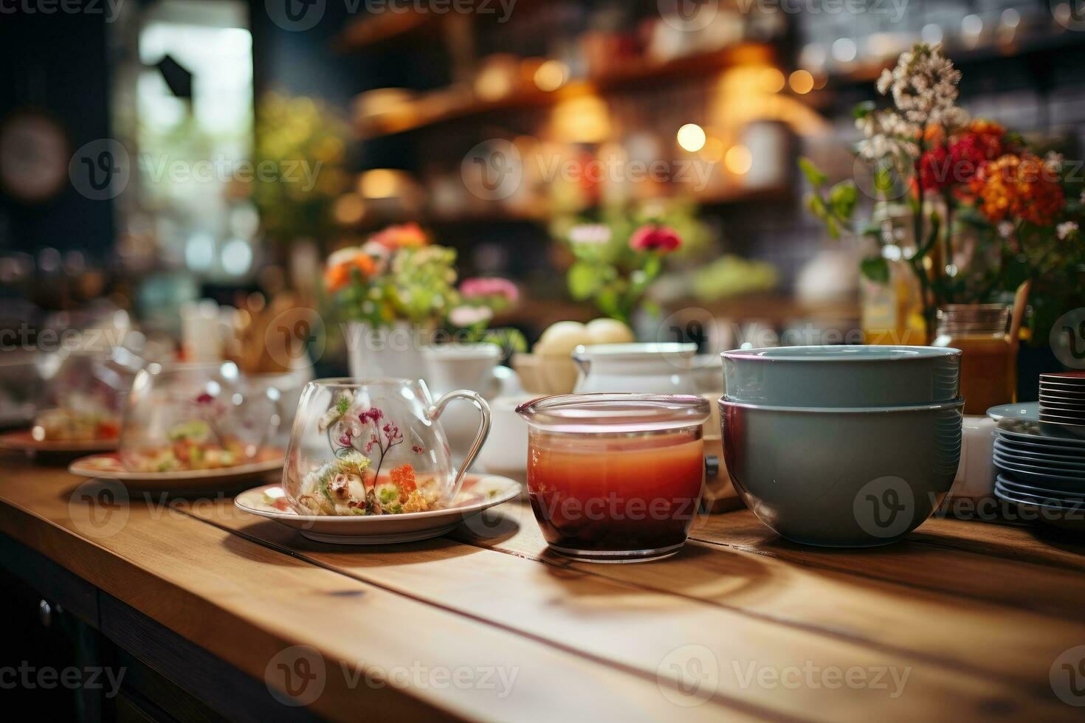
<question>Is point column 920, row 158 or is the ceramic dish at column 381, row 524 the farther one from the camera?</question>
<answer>point column 920, row 158</answer>
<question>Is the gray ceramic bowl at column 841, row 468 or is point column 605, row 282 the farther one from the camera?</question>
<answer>point column 605, row 282</answer>
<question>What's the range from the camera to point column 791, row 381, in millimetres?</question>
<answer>828 millimetres</answer>
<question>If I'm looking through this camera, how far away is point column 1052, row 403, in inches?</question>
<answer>33.6 inches</answer>
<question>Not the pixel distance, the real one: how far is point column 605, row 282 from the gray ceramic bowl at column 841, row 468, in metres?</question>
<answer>0.509 metres</answer>
